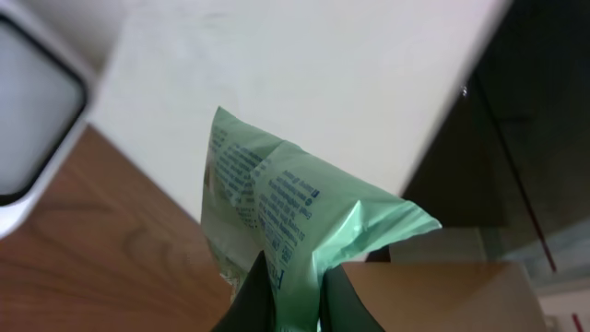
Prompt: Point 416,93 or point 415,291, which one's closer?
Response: Point 416,93.

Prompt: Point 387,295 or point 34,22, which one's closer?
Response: Point 34,22.

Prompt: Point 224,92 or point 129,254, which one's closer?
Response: Point 224,92.

